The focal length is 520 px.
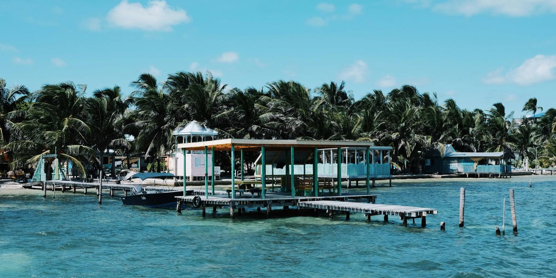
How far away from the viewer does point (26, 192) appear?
41.8m

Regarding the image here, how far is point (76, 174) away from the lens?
50803mm

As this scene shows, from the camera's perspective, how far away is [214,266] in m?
15.6

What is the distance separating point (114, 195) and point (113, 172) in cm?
1529

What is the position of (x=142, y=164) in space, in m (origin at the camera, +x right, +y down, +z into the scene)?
(-20.66, 3.85, 79.06)

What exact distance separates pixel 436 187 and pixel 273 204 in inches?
1103

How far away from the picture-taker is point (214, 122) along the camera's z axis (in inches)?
2061

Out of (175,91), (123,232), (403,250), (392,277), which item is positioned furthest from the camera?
(175,91)

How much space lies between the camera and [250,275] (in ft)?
48.1

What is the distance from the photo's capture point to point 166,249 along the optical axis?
59.3 ft

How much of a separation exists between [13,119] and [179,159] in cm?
1659

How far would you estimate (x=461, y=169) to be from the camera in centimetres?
6972

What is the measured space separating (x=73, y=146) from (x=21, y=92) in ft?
41.7

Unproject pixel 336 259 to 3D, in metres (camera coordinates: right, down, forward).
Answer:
(1.85, 3.81, 16.47)

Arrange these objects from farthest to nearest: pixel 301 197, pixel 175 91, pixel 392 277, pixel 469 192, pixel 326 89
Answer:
pixel 326 89 → pixel 175 91 → pixel 469 192 → pixel 301 197 → pixel 392 277

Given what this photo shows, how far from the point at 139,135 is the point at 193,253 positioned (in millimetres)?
36913

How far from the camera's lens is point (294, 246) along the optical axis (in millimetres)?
18414

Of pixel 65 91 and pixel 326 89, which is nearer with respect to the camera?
pixel 65 91

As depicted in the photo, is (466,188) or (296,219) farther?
(466,188)

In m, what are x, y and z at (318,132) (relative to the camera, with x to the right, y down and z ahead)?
(4.03, -0.62, 51.76)

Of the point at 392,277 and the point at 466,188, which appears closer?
the point at 392,277

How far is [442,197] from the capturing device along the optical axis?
37.4m

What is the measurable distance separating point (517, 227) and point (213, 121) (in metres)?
34.4
